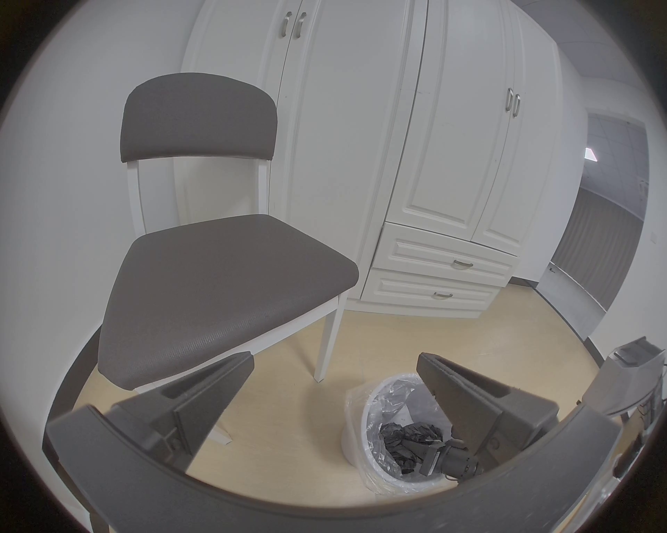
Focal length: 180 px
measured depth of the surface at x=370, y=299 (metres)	0.79
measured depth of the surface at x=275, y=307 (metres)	0.20
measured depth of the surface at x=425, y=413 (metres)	0.30
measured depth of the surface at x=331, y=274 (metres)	0.28
